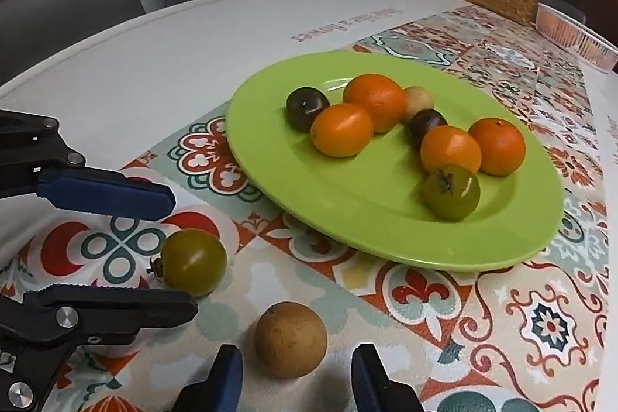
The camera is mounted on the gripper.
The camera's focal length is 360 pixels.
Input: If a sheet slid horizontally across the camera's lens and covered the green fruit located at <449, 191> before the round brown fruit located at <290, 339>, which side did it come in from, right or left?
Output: Right
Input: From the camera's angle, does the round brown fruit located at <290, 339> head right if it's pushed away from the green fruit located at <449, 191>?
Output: No
